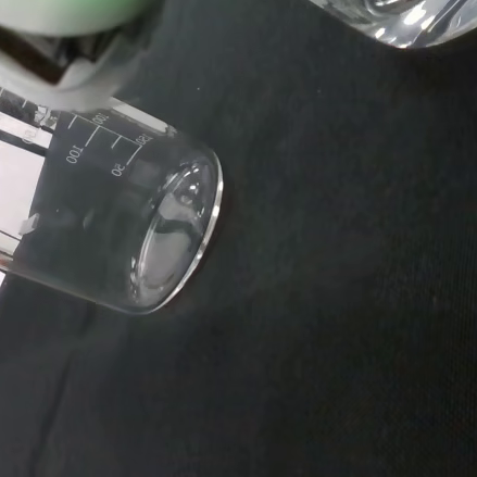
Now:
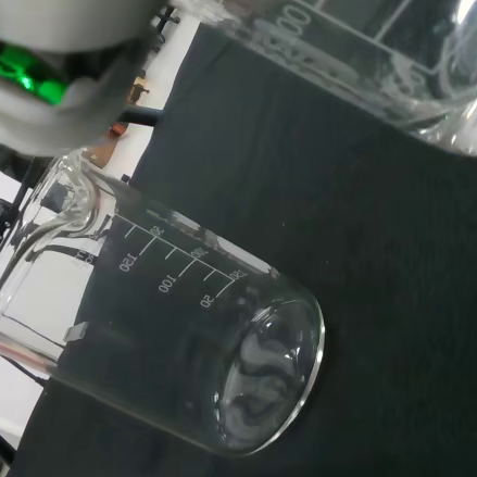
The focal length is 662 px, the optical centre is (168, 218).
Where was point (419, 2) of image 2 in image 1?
out of view
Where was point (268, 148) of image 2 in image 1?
[191, 12]
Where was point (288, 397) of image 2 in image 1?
[190, 250]
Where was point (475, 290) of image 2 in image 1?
[344, 124]
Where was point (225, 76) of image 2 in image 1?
out of view
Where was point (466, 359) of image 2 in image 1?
[331, 191]
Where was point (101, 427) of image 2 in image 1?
[46, 306]
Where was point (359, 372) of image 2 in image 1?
[246, 219]
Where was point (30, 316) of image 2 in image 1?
out of view
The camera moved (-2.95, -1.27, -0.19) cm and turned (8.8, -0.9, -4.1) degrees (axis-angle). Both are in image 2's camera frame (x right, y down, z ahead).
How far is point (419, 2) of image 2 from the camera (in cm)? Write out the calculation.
In image 1: out of view, so can't triangulate
Depth ≈ 11.3 cm
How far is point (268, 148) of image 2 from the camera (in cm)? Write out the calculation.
In image 1: (191, 12)
Lens distortion: small
Without the rotation = (191, 12) rotated by (-8.8, 0.9, 4.1) degrees = (211, 121)
Shift in x = 211 - 268 = -57 px
Pixels from centre = 211 - 168 = 43 px
Depth = (focal length * move right - pixels from centre * move ahead) / shift = (662 * (-2.95) - 43 * (-0.19)) / (-57) = (-1952.9 - (-8.17)) / (-57) = -1944.73 / (-57) = 34.1 cm
